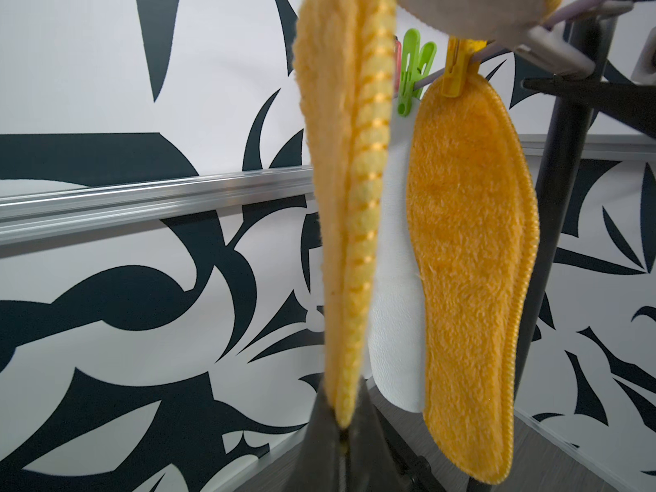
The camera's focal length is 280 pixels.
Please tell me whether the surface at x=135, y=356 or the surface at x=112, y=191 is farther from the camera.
surface at x=135, y=356
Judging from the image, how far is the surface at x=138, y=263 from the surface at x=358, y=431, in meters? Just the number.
0.31
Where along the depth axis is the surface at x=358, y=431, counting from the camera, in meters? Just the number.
0.07
